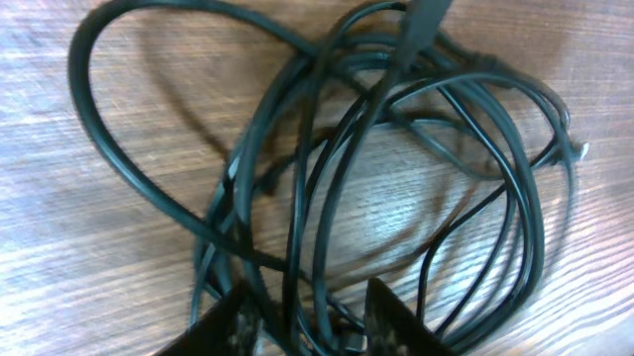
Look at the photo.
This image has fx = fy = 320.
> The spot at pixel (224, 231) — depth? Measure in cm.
about 10.4 cm
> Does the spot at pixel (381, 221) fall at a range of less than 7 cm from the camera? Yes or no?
no
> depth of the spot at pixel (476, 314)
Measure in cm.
about 18.4 cm
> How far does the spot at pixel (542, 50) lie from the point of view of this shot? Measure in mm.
about 148 mm
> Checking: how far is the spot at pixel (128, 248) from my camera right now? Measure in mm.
about 96 mm
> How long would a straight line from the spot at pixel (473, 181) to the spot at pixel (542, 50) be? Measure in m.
about 0.068 m
